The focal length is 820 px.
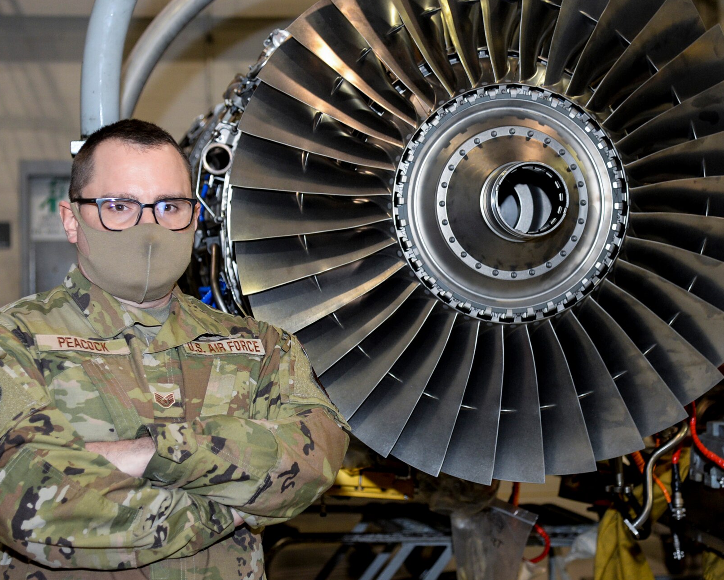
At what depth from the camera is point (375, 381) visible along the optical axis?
4.53 ft

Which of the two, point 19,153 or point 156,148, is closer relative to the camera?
point 156,148

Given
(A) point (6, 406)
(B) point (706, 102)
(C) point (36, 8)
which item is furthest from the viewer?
(C) point (36, 8)

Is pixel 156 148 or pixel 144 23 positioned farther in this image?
pixel 144 23

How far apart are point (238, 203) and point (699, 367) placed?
2.73 ft

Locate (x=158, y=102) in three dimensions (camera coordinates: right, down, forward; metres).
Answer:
(-1.42, -1.31, 5.66)

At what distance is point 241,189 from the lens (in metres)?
1.45

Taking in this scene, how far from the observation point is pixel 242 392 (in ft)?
4.29

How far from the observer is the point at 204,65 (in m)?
5.67

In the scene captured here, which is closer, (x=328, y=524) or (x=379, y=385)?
(x=379, y=385)

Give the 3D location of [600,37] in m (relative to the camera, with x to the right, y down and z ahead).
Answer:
(0.42, -0.44, 1.42)

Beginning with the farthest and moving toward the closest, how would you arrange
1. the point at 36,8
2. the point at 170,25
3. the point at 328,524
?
the point at 36,8
the point at 328,524
the point at 170,25

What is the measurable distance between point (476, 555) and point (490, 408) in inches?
29.1

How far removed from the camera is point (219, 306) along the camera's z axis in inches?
71.1

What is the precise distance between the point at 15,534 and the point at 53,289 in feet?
1.31

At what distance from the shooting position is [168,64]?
5.65 meters

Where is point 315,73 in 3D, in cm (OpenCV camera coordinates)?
(-8, -38, 142)

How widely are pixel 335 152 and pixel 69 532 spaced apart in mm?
731

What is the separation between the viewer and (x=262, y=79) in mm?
1343

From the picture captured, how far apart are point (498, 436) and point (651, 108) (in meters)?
0.68

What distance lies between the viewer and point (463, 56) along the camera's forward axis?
1.42 m

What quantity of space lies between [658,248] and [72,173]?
101cm

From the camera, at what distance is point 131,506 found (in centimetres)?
107
